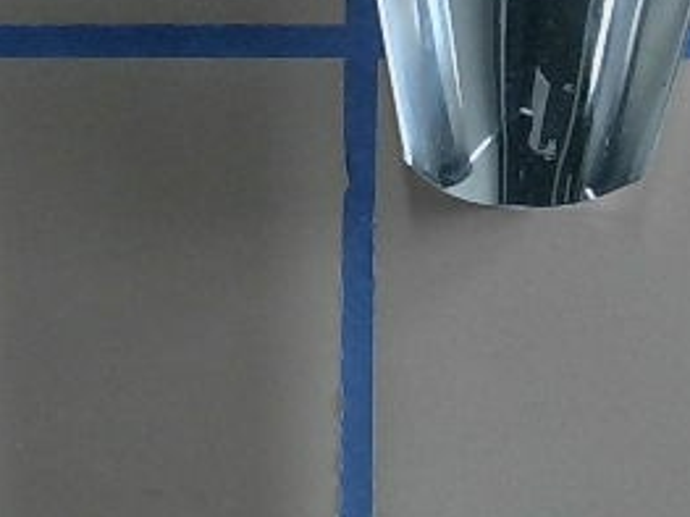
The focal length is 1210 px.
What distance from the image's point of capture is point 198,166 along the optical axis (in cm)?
37.2

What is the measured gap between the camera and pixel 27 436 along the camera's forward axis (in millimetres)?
384

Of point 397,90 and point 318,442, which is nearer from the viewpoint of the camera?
point 397,90

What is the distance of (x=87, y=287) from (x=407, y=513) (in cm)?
12.0

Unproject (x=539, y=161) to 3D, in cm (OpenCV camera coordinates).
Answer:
(5.5, -2.8, 34.2)

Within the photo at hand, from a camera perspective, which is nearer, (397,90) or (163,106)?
(397,90)

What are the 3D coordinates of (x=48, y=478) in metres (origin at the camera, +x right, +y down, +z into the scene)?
(-0.092, 0.068, 0.385)

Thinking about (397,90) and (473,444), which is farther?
(473,444)

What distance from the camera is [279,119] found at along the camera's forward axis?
36.8 centimetres

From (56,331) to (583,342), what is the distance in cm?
16.2

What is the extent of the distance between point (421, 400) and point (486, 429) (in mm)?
22

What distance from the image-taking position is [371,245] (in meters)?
0.369

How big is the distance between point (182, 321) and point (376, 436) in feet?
0.227

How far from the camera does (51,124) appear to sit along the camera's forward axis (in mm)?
375

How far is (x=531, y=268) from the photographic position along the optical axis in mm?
364

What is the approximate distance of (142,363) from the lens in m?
0.379

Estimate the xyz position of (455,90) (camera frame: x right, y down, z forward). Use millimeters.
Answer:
(31, -48, 341)

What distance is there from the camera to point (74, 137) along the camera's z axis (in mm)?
375

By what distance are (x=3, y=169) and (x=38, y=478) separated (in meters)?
0.097

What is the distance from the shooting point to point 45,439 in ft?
1.260

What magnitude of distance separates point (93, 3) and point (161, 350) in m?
0.108
